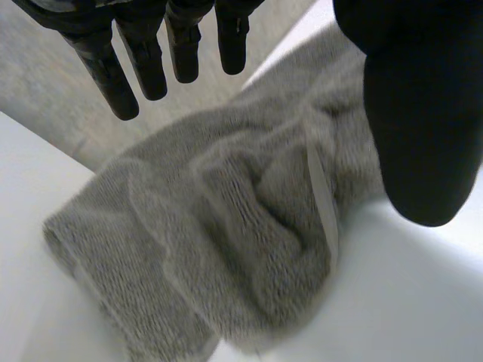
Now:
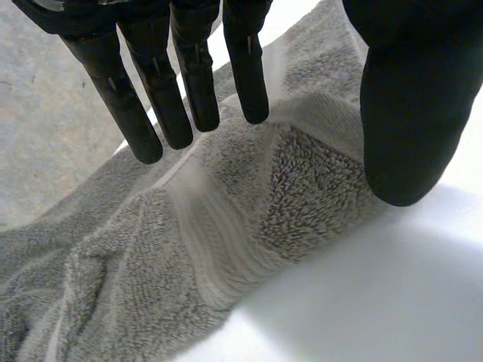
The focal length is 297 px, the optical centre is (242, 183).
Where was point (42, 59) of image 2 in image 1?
out of view
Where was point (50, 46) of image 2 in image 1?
out of view
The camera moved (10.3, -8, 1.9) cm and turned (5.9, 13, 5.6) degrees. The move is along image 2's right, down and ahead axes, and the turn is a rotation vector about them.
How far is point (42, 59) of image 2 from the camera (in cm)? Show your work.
Match in image 1: out of view, so can't triangulate
Depth ≈ 43.0 cm
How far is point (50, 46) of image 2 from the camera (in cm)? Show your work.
Match in image 1: out of view, so can't triangulate
Depth ≈ 43.3 cm
